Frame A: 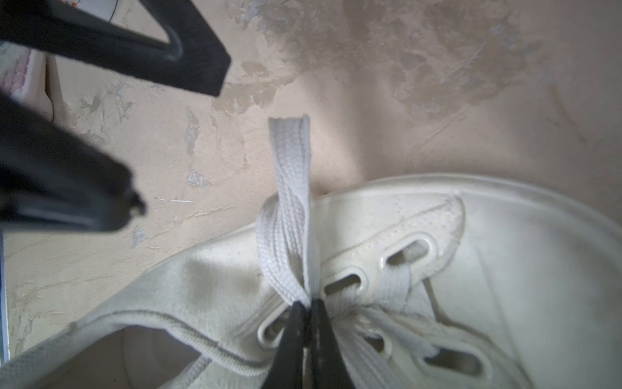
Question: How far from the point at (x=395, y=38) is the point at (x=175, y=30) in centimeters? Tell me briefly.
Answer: Somewhere around 14.5 centimeters.

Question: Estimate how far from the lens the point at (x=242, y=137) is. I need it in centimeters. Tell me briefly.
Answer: It's about 17.2 centimeters away.

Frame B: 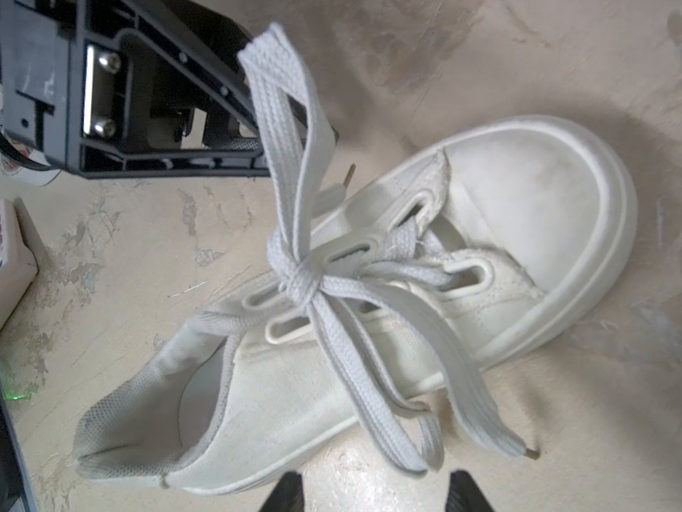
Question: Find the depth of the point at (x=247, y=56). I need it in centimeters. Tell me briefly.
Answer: Its depth is about 12.6 centimeters.

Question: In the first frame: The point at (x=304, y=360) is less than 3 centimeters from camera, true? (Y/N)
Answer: N.

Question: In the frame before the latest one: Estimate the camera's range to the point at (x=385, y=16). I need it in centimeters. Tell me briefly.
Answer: Roughly 15.6 centimeters from the viewpoint.

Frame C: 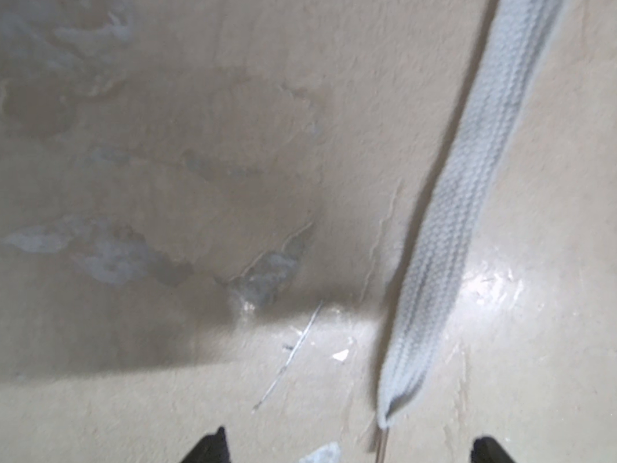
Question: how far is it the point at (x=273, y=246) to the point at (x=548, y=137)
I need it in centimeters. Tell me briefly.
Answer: About 8.3 centimeters apart.

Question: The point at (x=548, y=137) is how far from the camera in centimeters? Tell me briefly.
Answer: Somewhere near 10.5 centimeters.

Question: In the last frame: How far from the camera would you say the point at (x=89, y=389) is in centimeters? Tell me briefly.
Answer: About 11.6 centimeters.

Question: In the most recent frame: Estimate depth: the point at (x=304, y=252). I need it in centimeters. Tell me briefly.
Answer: Somewhere near 10.9 centimeters.

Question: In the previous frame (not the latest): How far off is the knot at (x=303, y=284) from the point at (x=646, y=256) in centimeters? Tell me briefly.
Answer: approx 14.2 centimeters

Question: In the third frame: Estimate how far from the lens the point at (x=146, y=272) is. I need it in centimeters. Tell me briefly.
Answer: Roughly 10.7 centimeters from the viewpoint.

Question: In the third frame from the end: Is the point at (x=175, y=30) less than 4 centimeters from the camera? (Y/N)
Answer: N.

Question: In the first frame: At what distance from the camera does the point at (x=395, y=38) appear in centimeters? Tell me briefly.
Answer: About 15.1 centimeters.

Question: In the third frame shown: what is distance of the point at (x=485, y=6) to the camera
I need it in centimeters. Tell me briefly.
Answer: Looks like 9.3 centimeters.

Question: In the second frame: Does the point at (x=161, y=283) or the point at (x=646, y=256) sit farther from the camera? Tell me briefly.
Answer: I think the point at (x=161, y=283).

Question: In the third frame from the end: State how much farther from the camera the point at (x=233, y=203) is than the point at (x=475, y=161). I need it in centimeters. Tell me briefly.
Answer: 4.0 centimeters farther.

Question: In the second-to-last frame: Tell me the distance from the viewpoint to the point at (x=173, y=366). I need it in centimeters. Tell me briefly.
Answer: I'd say 17.5 centimeters.

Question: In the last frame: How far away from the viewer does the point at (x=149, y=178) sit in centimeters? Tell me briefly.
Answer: Estimated at 9.9 centimeters.

